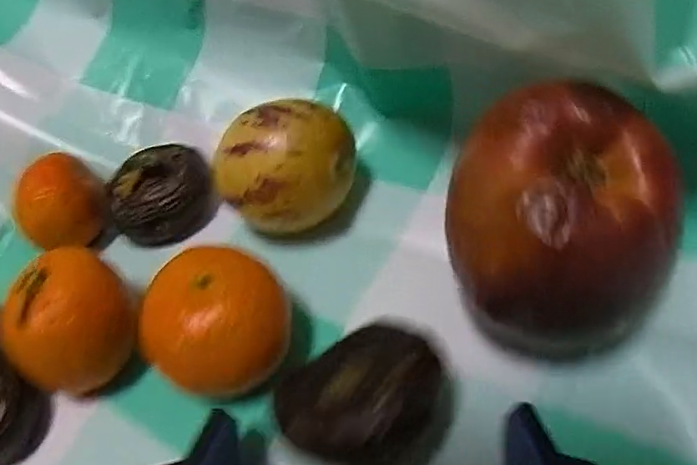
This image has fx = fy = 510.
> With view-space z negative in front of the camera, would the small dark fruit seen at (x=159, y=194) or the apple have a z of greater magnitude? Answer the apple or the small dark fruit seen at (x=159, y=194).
the small dark fruit
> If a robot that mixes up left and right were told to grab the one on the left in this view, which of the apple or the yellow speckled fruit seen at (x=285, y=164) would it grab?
the apple
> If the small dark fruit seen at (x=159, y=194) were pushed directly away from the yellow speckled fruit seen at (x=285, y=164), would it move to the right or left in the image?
left
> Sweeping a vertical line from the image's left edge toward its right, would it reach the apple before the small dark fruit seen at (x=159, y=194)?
no
